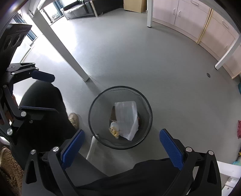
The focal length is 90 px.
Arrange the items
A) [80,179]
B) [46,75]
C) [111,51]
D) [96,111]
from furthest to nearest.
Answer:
1. [111,51]
2. [96,111]
3. [80,179]
4. [46,75]

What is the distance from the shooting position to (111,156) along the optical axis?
22.62 inches

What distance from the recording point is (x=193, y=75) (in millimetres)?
646

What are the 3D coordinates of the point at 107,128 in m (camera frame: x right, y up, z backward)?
(-0.093, -0.159, -0.596)

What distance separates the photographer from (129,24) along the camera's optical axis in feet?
3.120

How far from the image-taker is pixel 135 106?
1.652 ft

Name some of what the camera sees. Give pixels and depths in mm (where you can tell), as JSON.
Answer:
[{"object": "white plastic bag", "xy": [128, 117], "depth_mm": 493}, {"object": "tan shoe", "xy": [74, 119], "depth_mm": 625}, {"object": "yellow wrapper", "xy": [114, 132]}, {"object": "black mesh wastebasket", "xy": [120, 87]}]

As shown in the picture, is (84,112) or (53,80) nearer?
(53,80)

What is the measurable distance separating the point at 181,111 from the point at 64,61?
1.306 m

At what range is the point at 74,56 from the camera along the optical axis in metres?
0.880

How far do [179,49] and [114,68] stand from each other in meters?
0.744

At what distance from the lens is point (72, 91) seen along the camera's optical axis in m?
0.751

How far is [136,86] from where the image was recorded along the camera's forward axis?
684mm

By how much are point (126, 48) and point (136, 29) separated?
17.22 inches

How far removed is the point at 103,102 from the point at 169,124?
0.457 m

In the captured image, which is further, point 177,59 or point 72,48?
point 72,48

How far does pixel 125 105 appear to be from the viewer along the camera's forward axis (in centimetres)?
51.7

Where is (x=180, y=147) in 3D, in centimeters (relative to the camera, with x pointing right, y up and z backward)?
(5.9, -4.3, -7.2)
